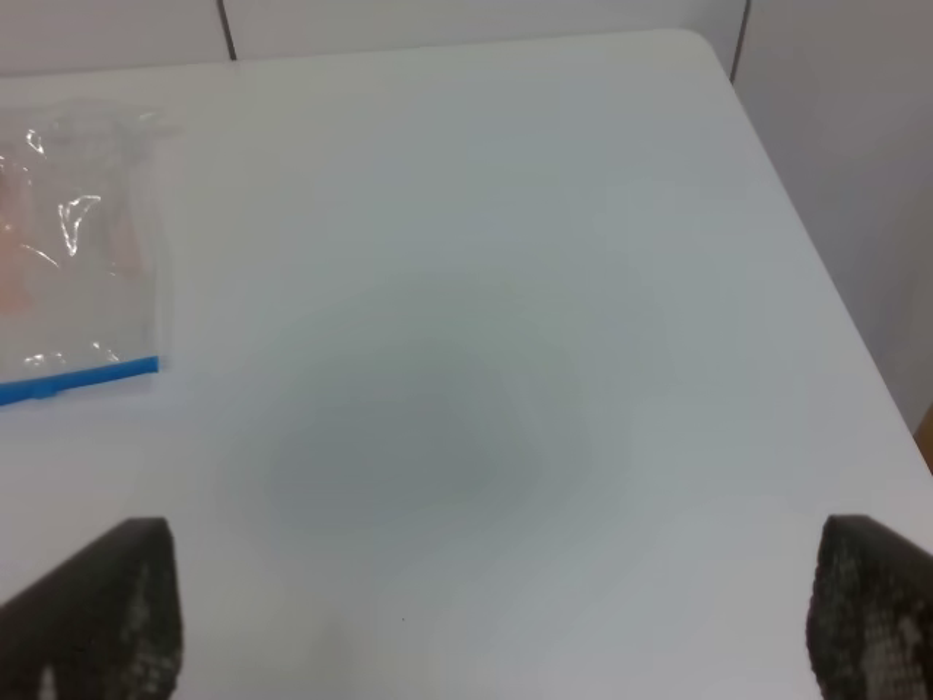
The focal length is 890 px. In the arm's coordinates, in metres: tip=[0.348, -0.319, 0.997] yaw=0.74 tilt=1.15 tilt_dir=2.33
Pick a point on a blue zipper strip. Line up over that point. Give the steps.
Blue zipper strip: at (44, 387)
Where the gripper would land: below the picture
Gap right in the picture ≈ -0.221 m
Gap up in the picture ≈ 0.245 m
Picture right, in the arm's axes = (cos(yaw), sin(yaw)) = (cos(0.74), sin(0.74)) = (0.738, 0.674)
Picture up, in the arm's axes = (-sin(yaw), cos(yaw)) = (-0.674, 0.738)
Move = gap right * picture right + gap up * picture up = -0.221 * (0.738, 0.674) + 0.245 * (-0.674, 0.738) = (-0.328, 0.032) m
Target = tip + move = (0.348, -0.319) + (-0.328, 0.032) = (0.020, -0.287) m
Distance to move = sqrt((-0.328)^2 + 0.032^2) = 0.330 m
Lined up before moving (within 0.02 m)? 0.330 >= 0.02, so no
